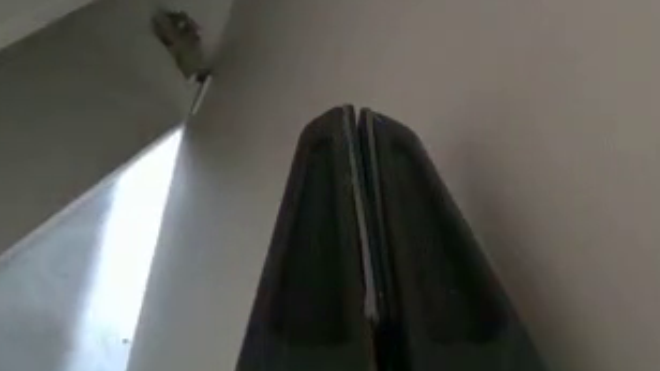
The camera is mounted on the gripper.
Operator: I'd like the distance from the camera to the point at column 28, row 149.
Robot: ~63.0 centimetres
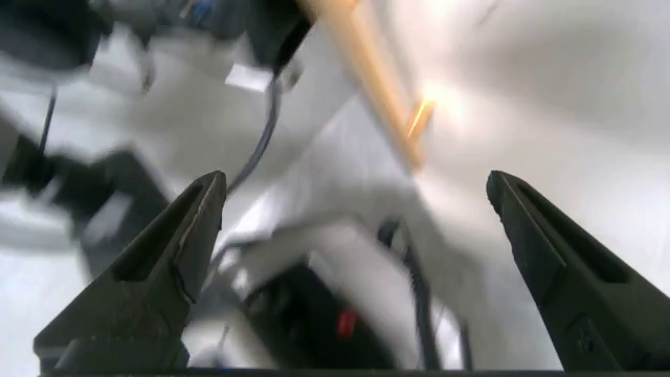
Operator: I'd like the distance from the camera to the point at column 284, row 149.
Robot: ~93.0 centimetres
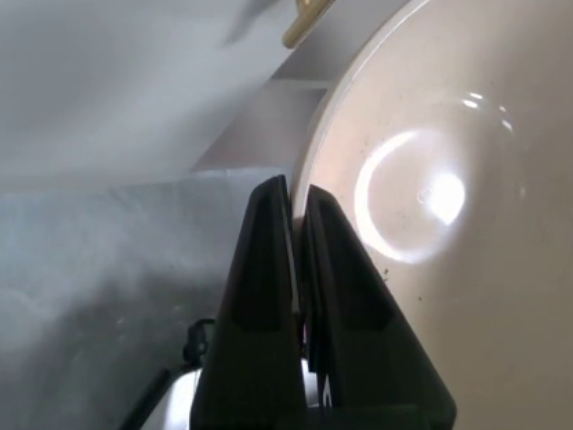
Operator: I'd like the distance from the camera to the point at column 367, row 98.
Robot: ~13.3 centimetres
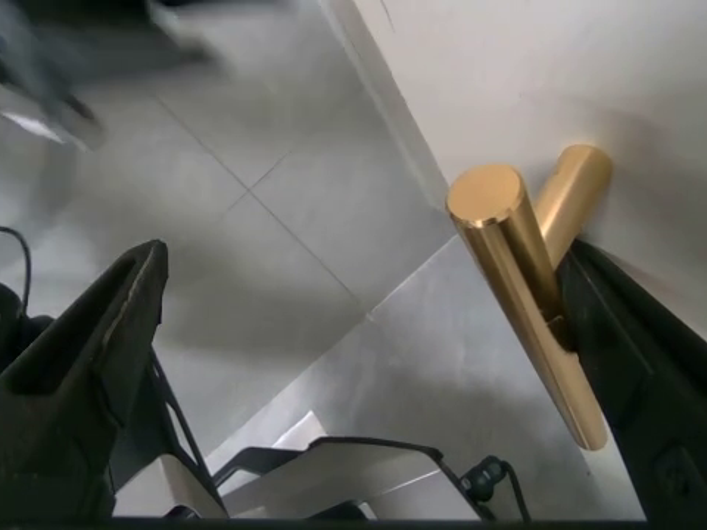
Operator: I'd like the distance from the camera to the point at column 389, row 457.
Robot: ~65.8 centimetres
